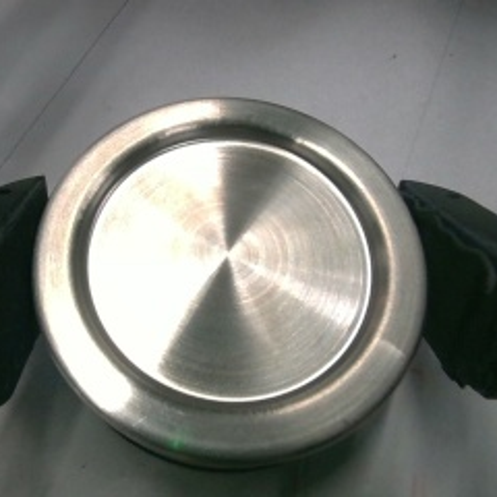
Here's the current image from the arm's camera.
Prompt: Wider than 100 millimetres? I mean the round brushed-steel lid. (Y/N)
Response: N

